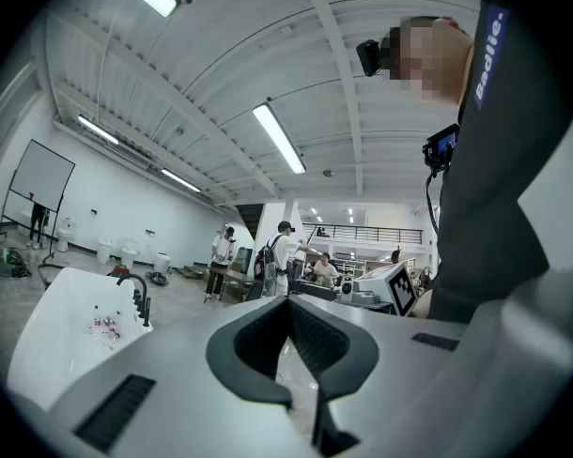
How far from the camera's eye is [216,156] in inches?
105.87

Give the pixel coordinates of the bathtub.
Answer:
[51, 334]

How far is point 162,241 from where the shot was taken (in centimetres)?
389.1

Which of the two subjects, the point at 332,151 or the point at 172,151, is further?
the point at 172,151

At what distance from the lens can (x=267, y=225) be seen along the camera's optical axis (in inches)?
161.67

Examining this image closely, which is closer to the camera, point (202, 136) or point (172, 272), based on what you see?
point (202, 136)

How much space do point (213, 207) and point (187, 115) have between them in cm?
408.8

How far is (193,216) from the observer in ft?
15.808

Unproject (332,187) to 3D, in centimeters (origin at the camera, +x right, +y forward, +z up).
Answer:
(107.0, 309.4, 96.4)

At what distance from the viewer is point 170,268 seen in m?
3.758

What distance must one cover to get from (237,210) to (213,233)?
147.7cm

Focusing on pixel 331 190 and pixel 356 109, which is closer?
pixel 356 109

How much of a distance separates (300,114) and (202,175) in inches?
123.88

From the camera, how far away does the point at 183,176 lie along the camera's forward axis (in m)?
3.700

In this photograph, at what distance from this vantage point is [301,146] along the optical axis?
2123 mm

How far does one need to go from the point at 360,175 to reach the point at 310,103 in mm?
1428

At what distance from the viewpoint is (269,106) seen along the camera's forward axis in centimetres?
123.2

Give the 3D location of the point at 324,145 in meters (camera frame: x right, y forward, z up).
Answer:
(0.598, 1.994, 1.309)
